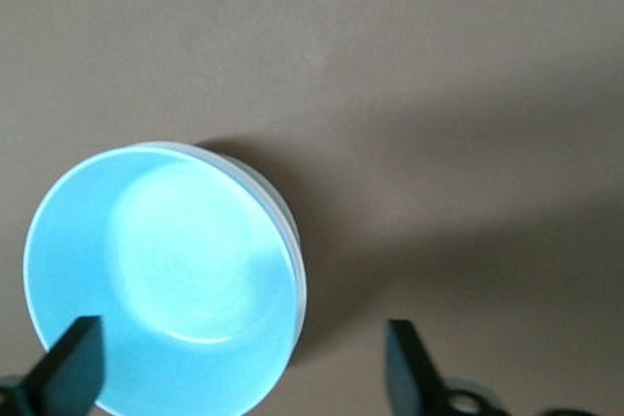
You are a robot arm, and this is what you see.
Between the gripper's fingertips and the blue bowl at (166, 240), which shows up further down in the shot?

The gripper's fingertips

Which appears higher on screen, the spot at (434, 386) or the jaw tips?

The jaw tips

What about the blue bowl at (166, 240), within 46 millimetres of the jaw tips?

No

